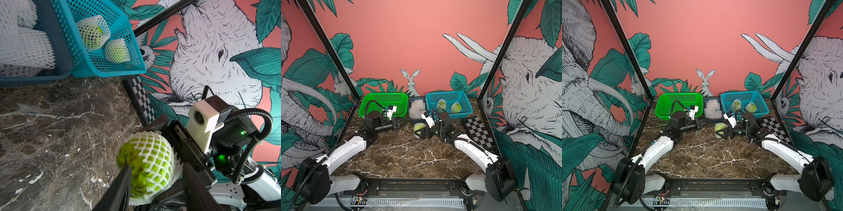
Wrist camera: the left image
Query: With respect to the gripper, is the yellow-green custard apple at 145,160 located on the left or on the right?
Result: left
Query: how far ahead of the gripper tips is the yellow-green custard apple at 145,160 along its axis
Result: 0.033 m or so.
